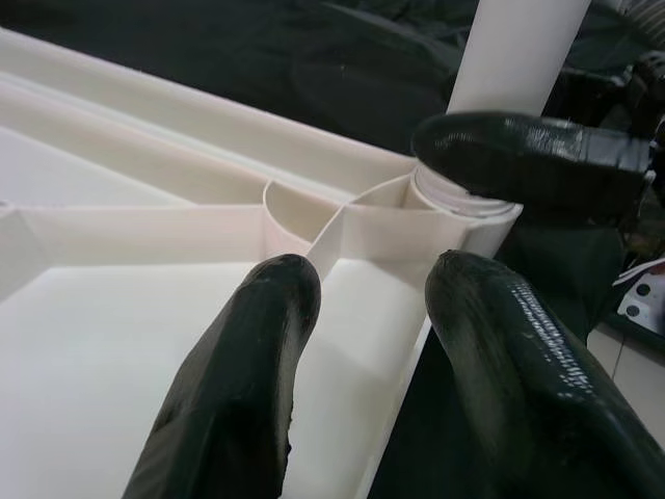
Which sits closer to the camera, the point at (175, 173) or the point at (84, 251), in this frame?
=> point at (84, 251)
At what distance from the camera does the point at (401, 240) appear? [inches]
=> 7.7
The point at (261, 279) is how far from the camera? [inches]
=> 3.2
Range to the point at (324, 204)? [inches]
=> 8.1
